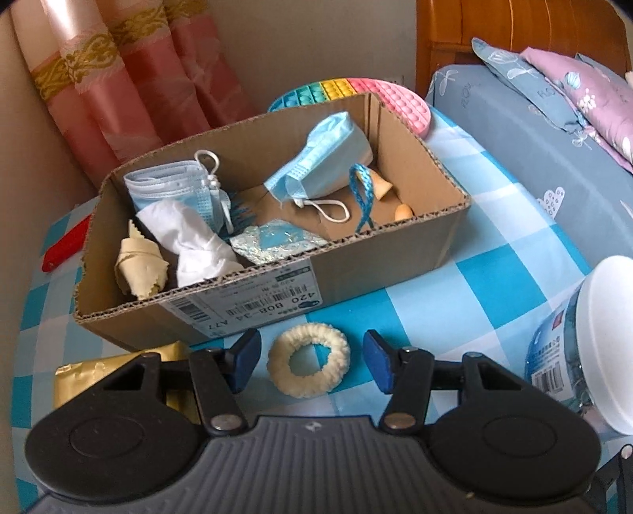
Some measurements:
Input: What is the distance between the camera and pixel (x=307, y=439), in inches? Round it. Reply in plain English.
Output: Approximately 2 inches.
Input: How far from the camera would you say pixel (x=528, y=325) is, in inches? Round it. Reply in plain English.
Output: Maybe 6 inches.
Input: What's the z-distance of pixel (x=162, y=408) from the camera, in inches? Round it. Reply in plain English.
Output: Somewhere near 2 inches.
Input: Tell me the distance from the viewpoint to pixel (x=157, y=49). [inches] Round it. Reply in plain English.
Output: About 12 inches from the camera.
